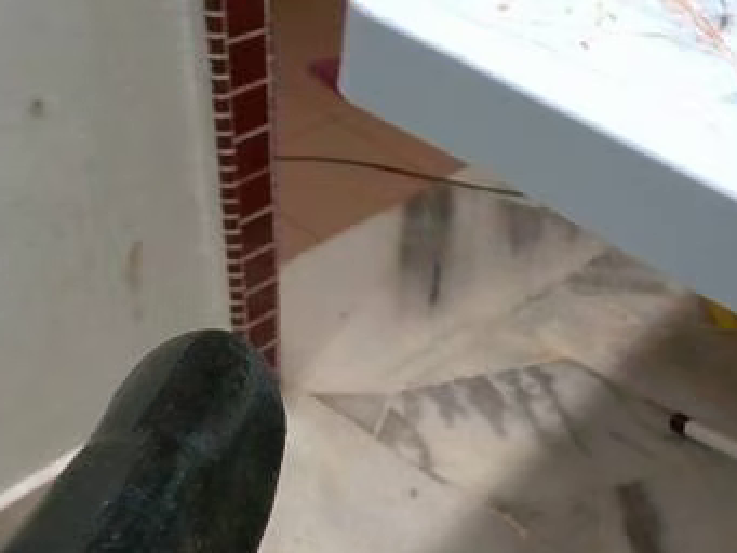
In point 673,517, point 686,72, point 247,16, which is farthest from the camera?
point 673,517

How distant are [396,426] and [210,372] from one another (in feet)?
3.382

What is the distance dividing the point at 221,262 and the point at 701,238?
745 millimetres

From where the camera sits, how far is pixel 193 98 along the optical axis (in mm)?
870

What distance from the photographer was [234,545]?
0.086m

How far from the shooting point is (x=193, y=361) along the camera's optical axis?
9.2 cm

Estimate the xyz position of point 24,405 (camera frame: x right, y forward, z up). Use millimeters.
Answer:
(-331, 897, -128)

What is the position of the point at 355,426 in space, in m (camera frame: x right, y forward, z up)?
(-0.016, 1.101, -0.190)

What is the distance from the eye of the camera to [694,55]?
35.0cm

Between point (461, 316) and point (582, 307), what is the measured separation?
193 mm

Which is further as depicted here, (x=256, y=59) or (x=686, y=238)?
(x=256, y=59)

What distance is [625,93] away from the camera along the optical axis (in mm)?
320

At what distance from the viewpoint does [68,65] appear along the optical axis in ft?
2.515

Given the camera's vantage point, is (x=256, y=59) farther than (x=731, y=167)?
Yes

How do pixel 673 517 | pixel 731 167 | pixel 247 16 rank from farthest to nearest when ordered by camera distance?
pixel 673 517 → pixel 247 16 → pixel 731 167

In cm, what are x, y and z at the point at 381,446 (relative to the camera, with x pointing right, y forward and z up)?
(1.6, 108.1, -21.1)

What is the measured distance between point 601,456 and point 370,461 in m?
0.296

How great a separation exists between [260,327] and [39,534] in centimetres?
99.5

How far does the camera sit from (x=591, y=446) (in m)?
1.097

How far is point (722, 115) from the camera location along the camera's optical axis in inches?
12.41

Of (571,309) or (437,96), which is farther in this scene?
(571,309)

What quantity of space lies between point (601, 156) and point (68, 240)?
0.643 meters

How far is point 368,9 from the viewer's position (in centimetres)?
35.5
